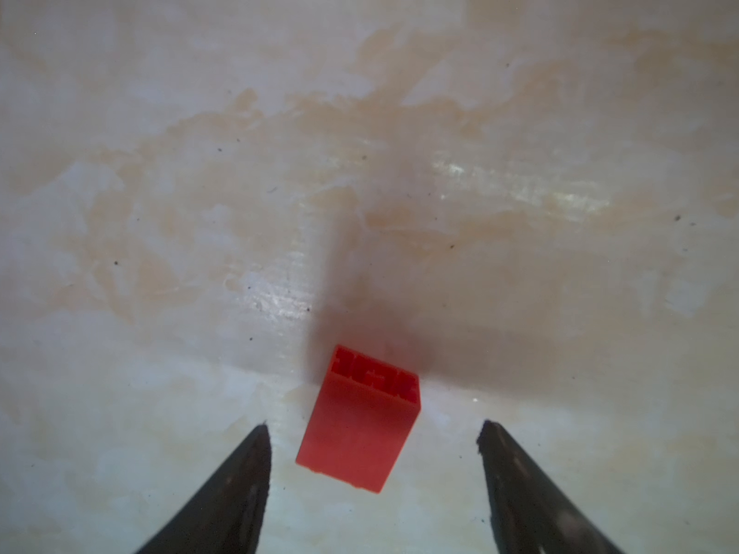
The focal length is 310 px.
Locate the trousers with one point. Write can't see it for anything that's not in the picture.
can't see it
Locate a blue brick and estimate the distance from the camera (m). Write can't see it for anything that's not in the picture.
can't see it
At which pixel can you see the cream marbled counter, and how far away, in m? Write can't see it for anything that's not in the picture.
x=167, y=191, 0.098 m
